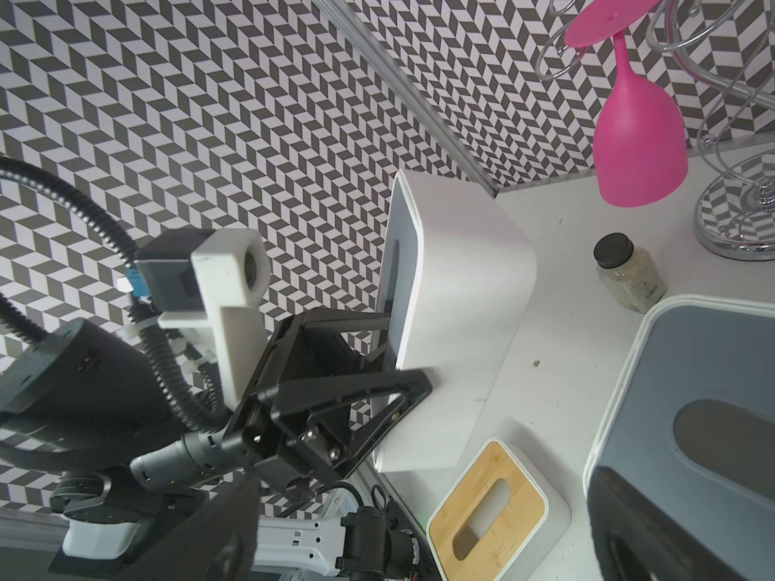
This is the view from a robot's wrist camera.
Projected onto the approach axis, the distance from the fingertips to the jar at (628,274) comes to 12.7 inches.
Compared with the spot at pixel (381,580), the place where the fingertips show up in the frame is higher.
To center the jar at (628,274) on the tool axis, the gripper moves 11.1 inches to the right and 2.7 inches down.
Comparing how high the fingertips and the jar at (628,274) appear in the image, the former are lower.
